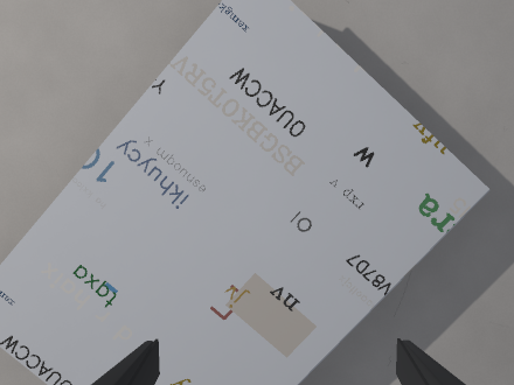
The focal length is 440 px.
Operator: how much to move the arm left or right and up or down so it lines up with the book
(in m) Just the number. Count left and up as positive.
Robot: 0.021, 0.028
Operator: Quick sanity check: is the point at column 271, row 183 closer than 0.04 m to the end effector tips? Yes or no?
Robot: no
Operator: Moving forward 0.1 m along where it's aimed, does the hand stay short of the book? Yes or no?
Robot: no
